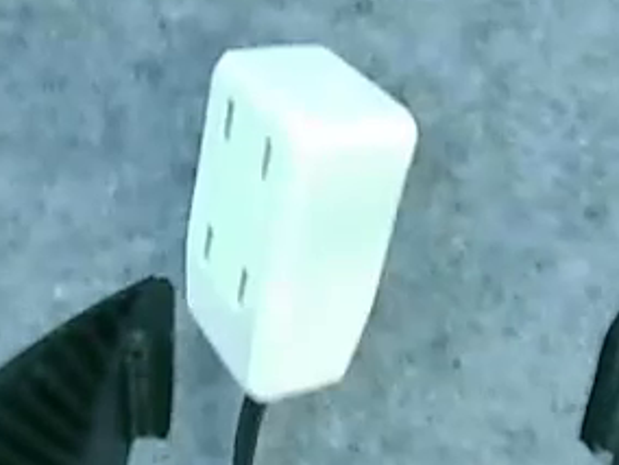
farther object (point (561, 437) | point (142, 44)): point (561, 437)
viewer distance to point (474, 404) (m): 0.188
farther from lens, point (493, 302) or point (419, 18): point (493, 302)
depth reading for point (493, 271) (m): 0.176
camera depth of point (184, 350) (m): 0.181
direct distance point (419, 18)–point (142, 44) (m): 0.044
